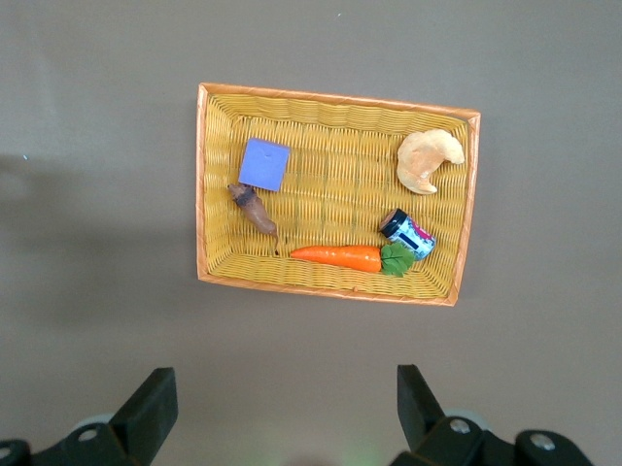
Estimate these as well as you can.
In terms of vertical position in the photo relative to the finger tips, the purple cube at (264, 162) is further up.
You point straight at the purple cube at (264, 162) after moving 5.3 cm left and 11.8 cm up.
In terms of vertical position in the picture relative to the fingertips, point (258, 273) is further up.
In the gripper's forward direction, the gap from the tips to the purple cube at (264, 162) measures 38.0 cm.
